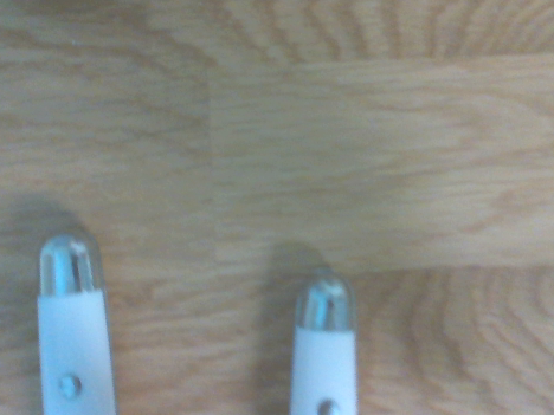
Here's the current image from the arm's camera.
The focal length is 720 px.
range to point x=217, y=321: 17.6 cm
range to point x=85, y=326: 16.0 cm
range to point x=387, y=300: 17.8 cm
